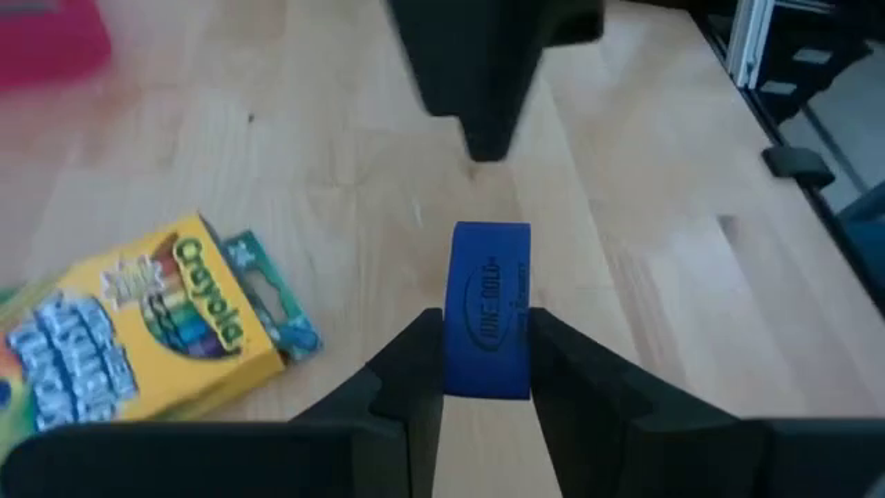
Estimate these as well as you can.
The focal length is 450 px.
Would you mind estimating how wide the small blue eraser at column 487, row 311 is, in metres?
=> 0.020 m
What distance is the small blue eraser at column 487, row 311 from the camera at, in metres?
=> 0.105 m
